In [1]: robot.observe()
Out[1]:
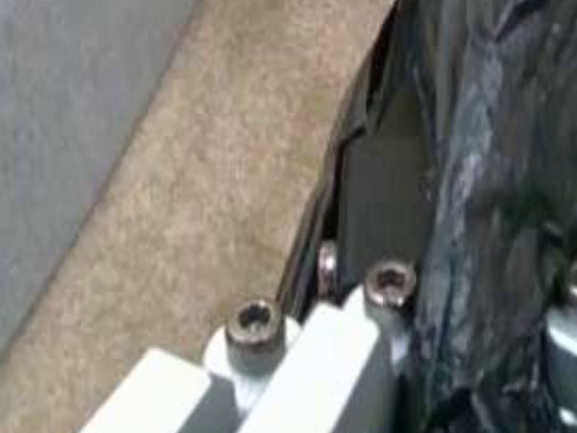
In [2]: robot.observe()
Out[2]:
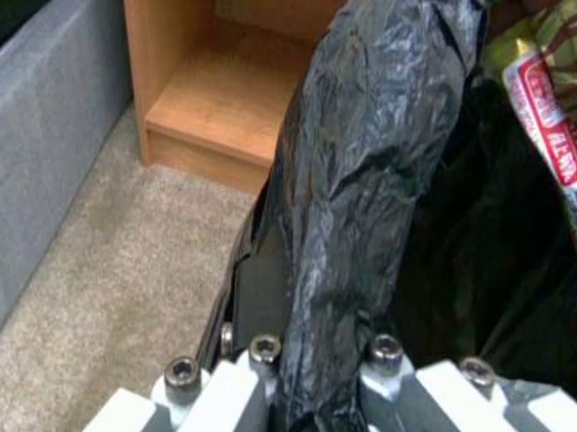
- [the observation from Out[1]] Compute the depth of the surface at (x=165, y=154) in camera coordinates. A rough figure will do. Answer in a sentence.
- The depth of the surface at (x=165, y=154) is 586 millimeters.
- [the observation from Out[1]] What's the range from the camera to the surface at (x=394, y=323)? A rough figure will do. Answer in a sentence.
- The surface at (x=394, y=323) sits 95 millimeters from the camera.
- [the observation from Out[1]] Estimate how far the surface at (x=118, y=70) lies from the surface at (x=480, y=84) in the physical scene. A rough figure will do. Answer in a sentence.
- The surface at (x=480, y=84) and the surface at (x=118, y=70) are 480 millimeters apart.
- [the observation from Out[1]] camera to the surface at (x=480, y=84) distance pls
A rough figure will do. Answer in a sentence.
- The z-distance from the camera to the surface at (x=480, y=84) is 93 millimeters.
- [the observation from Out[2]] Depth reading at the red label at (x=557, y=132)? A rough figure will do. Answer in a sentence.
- The red label at (x=557, y=132) lies at roughly 128 millimeters from the camera.
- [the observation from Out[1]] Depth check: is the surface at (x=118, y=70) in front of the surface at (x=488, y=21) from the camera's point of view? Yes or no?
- No.
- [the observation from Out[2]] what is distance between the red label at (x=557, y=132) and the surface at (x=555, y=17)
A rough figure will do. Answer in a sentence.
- The real-world distance between the red label at (x=557, y=132) and the surface at (x=555, y=17) is approximately 24 millimeters.
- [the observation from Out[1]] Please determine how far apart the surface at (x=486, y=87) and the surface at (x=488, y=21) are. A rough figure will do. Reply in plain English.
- Straight-line distance, the surface at (x=486, y=87) to the surface at (x=488, y=21): 7 millimeters.
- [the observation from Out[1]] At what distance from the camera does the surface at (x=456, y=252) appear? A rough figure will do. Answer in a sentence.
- The distance from the camera to the surface at (x=456, y=252) comes out to 91 millimeters.
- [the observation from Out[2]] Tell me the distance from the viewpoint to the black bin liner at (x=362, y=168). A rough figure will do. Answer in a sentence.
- From the look of it, the black bin liner at (x=362, y=168) is 96 millimeters from the camera.
